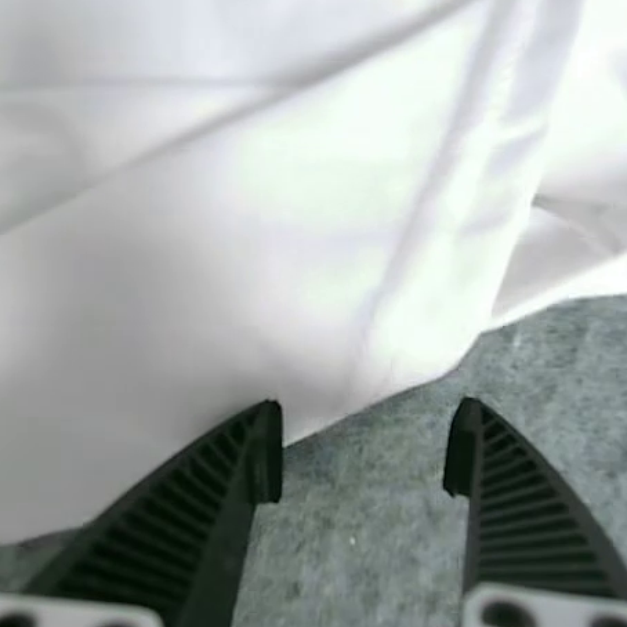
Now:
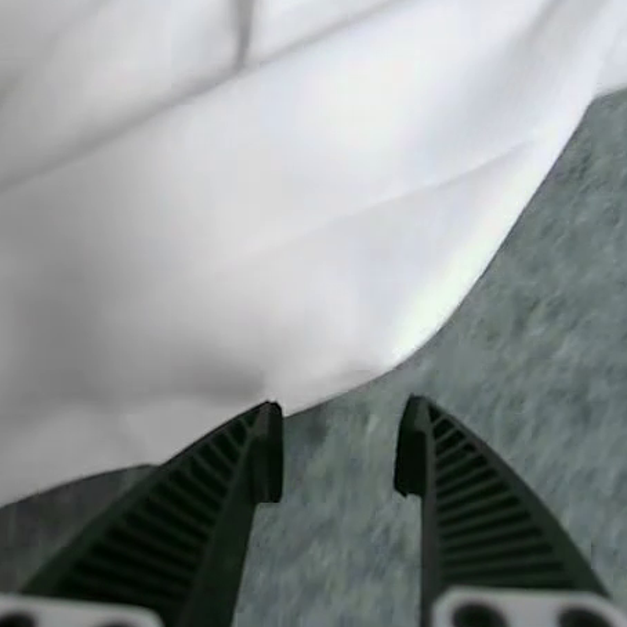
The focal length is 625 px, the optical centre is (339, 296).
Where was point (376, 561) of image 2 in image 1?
hidden
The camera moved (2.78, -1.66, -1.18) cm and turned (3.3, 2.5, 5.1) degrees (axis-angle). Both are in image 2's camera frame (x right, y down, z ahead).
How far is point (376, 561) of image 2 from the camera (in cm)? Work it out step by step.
Match in image 1: hidden, so can't triangulate
Depth by eye ≈ 15.7 cm
